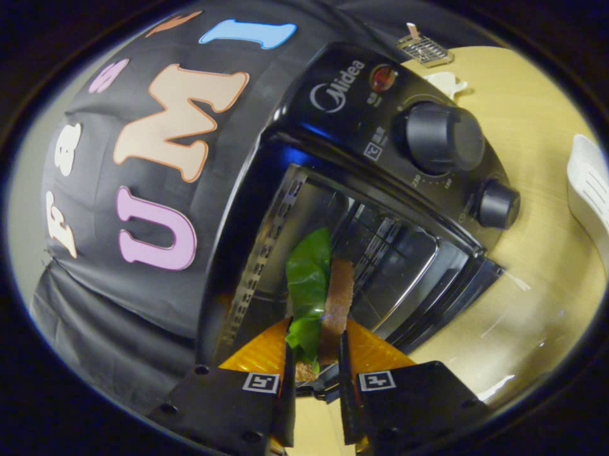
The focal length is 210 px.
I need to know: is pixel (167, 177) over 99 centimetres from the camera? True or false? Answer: False.
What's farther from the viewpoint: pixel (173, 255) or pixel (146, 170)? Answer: pixel (173, 255)
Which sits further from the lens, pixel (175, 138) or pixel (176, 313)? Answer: pixel (176, 313)
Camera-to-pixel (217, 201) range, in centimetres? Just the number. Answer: 53.1
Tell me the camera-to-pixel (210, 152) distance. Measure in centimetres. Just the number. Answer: 46.9
